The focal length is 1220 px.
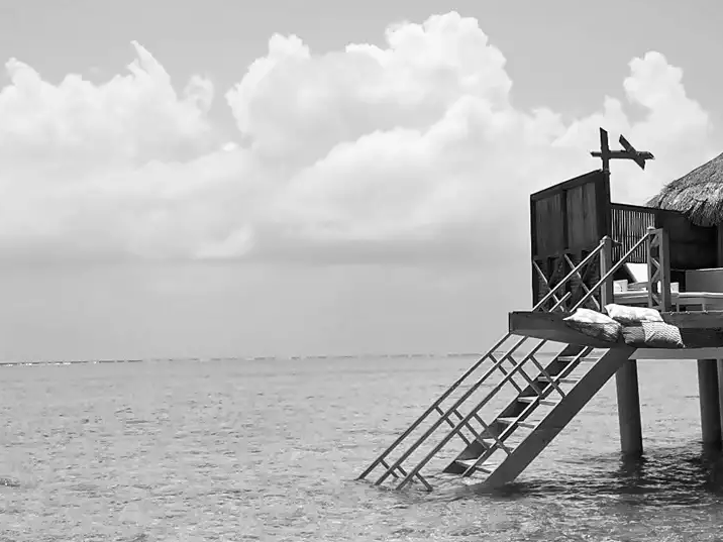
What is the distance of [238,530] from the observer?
41.7 feet

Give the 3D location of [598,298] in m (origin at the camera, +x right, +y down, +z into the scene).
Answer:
(2.67, 0.30, 13.65)

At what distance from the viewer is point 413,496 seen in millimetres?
14275

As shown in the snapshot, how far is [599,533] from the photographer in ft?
35.8

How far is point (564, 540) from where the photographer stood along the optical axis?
10657 mm

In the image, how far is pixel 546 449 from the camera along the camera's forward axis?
64.0 feet

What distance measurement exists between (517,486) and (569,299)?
2375 millimetres

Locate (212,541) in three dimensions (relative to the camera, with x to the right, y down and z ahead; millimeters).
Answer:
(-1405, 2618, 12095)

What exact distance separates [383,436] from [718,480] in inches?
468

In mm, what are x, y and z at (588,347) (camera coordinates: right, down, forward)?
(2538, 857, 13560)

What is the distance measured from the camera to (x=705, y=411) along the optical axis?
60.3 ft

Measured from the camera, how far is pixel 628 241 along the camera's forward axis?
49.7 ft

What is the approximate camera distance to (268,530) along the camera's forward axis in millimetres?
12560

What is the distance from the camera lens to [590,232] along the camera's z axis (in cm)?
1423
